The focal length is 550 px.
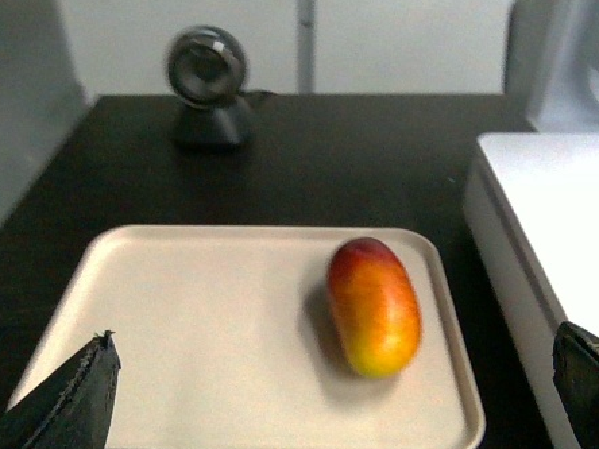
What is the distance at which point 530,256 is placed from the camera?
35.2 cm

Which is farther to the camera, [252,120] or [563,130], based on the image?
[252,120]

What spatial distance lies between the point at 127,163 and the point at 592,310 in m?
0.482

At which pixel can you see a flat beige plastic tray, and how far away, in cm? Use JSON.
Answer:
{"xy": [177, 344], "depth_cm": 40.1}

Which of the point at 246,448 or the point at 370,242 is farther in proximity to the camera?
the point at 370,242

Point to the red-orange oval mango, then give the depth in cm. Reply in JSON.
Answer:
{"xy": [374, 305], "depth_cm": 36.1}

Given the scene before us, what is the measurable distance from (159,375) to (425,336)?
19.4 cm

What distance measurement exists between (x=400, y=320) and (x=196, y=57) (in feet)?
1.222

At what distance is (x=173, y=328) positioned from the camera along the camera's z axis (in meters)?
0.415

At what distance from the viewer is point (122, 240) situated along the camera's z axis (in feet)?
1.625

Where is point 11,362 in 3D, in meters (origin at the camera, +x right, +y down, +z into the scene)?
(-0.211, 0.101, 0.391)

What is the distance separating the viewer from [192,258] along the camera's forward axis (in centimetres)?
48.0

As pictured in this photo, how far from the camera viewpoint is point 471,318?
41.9cm

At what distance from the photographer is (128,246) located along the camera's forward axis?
493mm

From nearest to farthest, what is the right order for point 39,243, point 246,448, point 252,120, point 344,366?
point 246,448 < point 344,366 < point 39,243 < point 252,120

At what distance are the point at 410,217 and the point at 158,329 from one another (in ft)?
0.841

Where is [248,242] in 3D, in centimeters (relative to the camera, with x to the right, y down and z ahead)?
(-4.6, 1.6, 49.6)

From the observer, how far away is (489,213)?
43.1 centimetres

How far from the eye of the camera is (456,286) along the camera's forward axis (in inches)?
17.57
